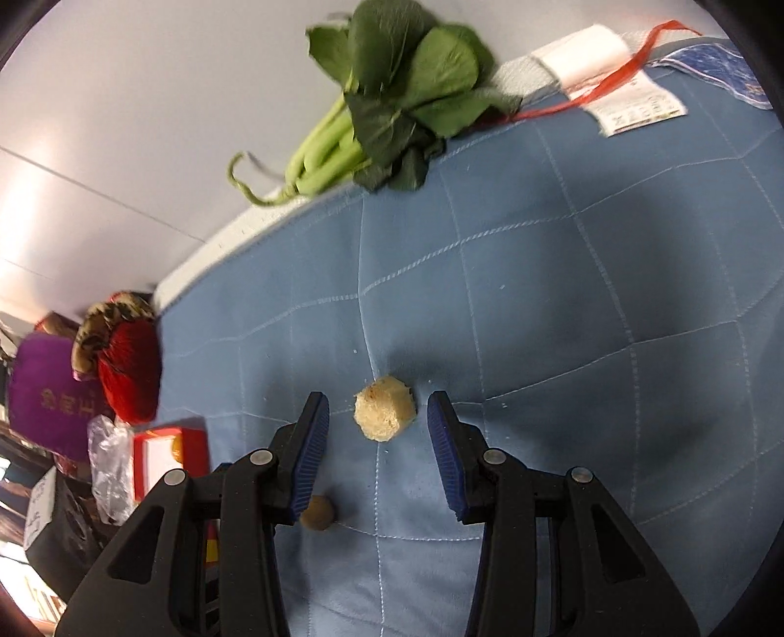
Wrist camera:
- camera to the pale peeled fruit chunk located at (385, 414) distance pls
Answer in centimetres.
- I'd say 13.6 cm.
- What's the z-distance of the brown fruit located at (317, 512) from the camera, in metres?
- 0.153 m from the camera.
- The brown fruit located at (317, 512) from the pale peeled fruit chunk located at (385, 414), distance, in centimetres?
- ~8.4 cm
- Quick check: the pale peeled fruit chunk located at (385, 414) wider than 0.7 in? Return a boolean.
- true
